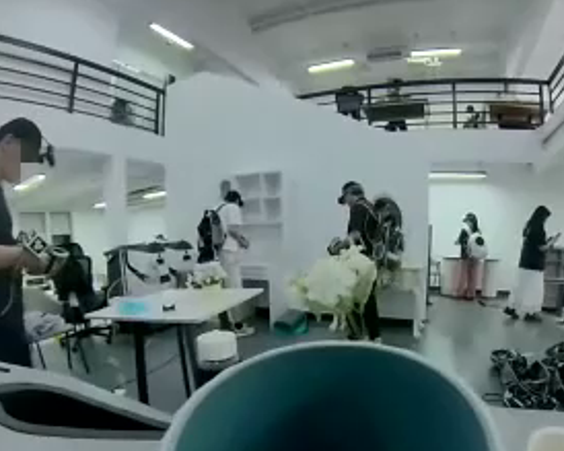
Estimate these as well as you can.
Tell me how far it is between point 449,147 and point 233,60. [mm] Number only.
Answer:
4136
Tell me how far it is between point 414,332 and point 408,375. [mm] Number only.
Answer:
3256
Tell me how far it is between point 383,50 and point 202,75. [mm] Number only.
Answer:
3050
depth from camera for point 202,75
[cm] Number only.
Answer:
470.8
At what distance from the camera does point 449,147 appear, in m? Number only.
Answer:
4.302
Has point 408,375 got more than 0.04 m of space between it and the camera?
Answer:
yes
